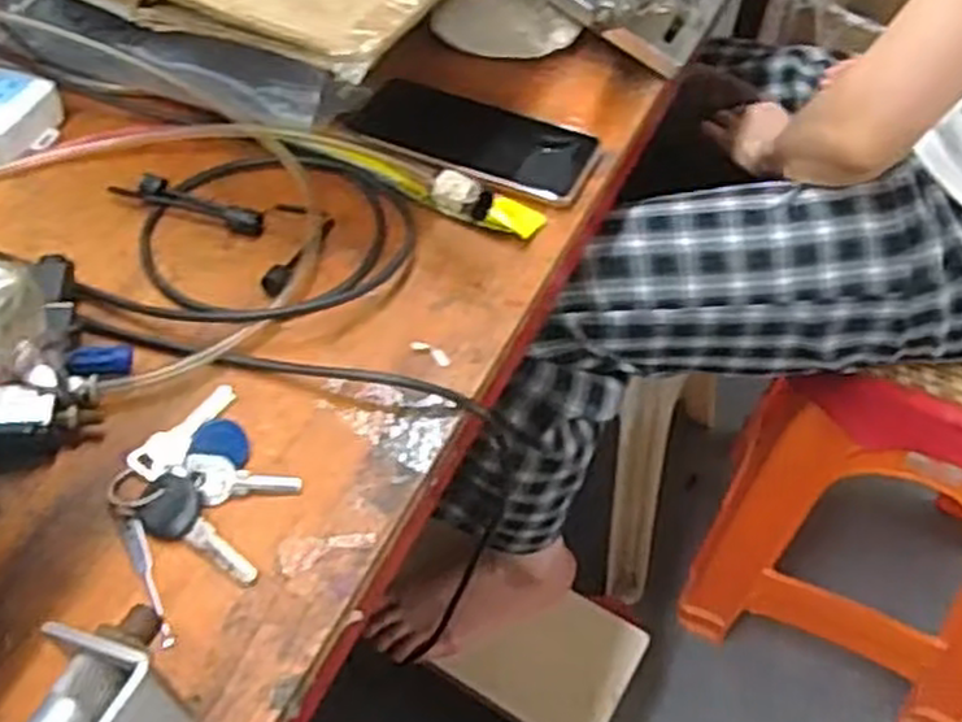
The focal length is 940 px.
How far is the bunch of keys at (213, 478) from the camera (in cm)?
44.1
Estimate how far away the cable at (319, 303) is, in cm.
56.8
